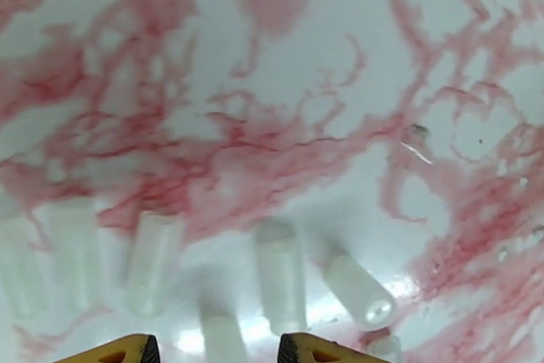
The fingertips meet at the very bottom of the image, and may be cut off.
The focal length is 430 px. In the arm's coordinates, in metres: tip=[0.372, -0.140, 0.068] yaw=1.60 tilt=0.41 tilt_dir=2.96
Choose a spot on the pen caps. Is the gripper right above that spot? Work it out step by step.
Pen caps: pixel (153, 263)
Going straight down, the gripper lands at: (208, 261)
Gap right in the image ≈ -0.020 m
Gap up in the image ≈ 0.000 m
Image right, in the arm's axes = (cos(yaw), sin(yaw)) = (cos(1.60), sin(1.60)) = (-0.029, 1.000)
Image up, in the arm's axes = (-sin(yaw), cos(yaw)) = (-1.000, -0.029)
Move = gap right × image right + gap up × image up = -0.020 × (-0.029, 1.000) + 0.000 × (-1.000, -0.029) = (0.001, -0.020) m
New position = tip + move = (0.372, -0.140) + (0.001, -0.020) = (0.373, -0.160) m
Length of the move = √(0.001² + (-0.020)²) = 0.02002 m
Lined up (within 0.02 m)? 0.02002 ≥ 0.02, so no
